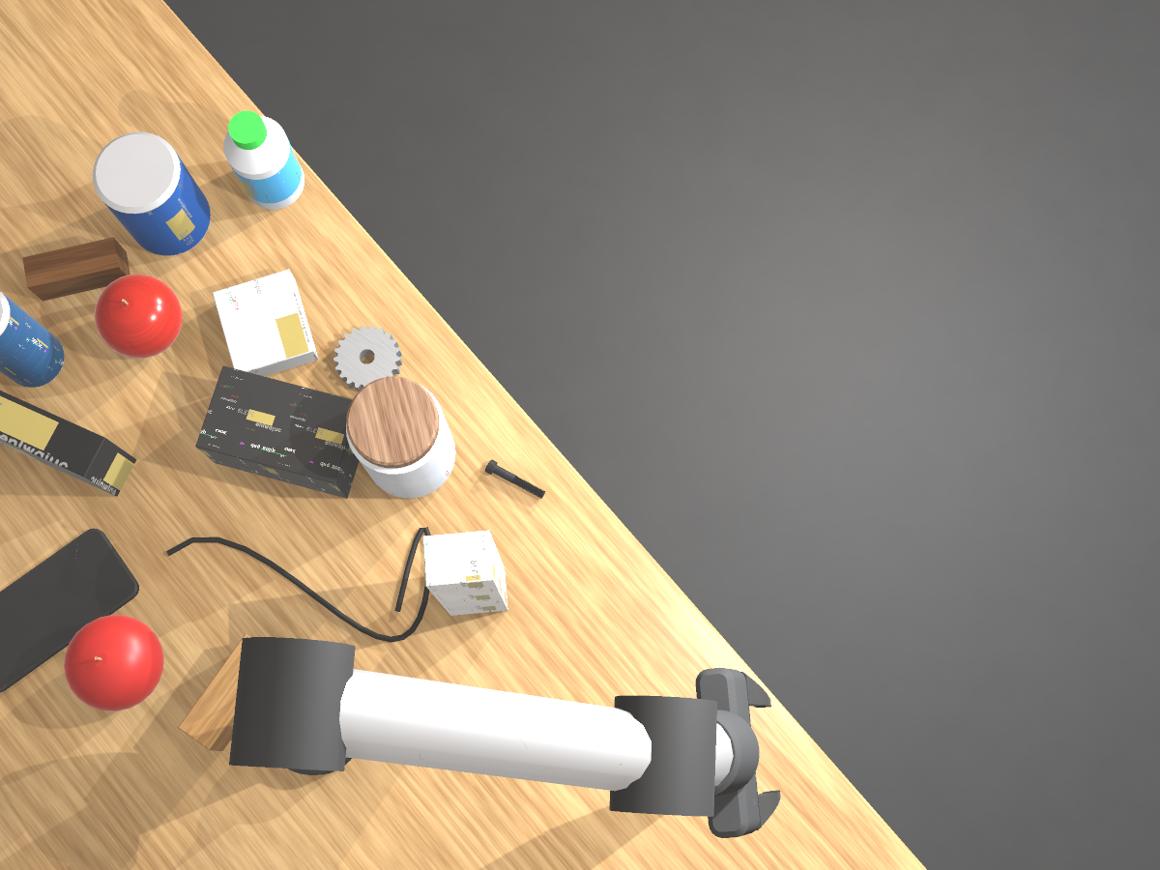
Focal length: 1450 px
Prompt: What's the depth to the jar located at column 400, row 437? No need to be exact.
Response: 4 ft

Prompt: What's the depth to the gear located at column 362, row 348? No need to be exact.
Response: 4 ft

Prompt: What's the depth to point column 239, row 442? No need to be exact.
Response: 4 ft

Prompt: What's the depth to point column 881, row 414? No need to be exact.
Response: 7 ft

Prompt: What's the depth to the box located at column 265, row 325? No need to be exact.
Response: 4 ft

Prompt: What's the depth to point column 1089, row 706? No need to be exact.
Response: 6 ft

